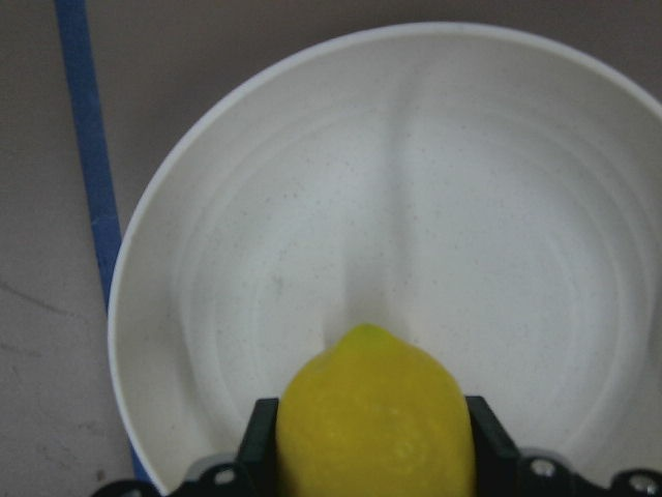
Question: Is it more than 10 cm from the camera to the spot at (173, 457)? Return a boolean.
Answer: True

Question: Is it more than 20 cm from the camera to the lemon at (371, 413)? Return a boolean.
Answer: False

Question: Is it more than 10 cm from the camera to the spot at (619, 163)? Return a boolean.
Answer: True

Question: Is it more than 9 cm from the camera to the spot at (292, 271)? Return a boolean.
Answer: True

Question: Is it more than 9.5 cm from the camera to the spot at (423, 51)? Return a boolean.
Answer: True

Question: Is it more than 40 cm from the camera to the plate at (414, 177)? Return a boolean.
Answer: False

